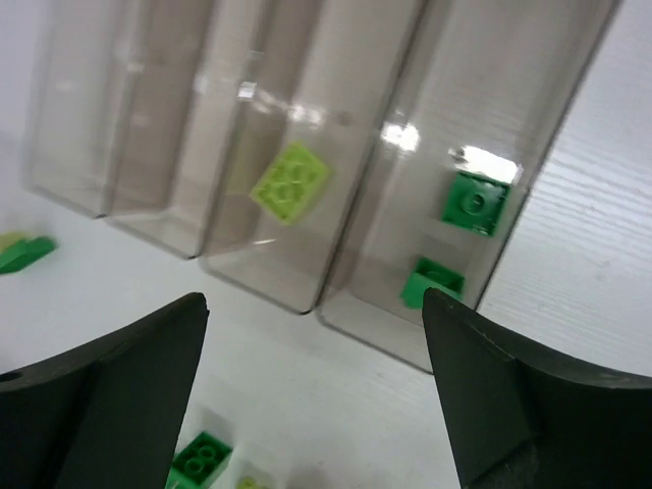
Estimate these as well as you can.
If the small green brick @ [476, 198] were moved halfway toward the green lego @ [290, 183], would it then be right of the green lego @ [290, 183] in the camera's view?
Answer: yes
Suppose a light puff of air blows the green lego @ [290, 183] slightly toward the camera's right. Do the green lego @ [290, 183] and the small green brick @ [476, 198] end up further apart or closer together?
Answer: closer together
